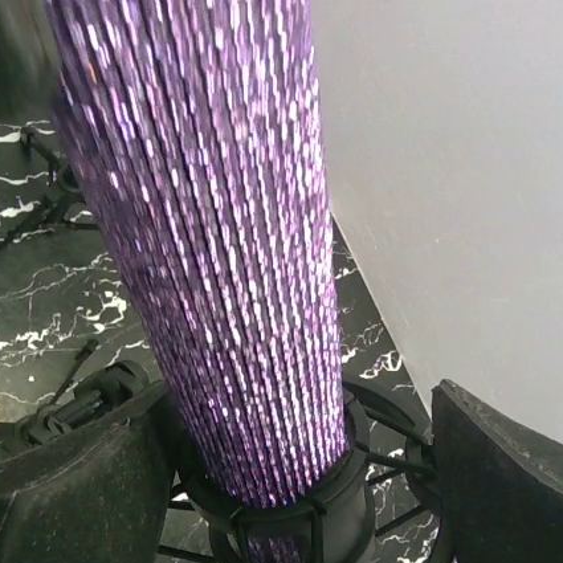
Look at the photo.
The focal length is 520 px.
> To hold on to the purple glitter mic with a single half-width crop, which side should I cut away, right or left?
Right.
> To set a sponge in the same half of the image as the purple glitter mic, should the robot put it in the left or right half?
Left.
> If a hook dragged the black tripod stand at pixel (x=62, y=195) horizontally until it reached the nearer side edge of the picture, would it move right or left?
Left.
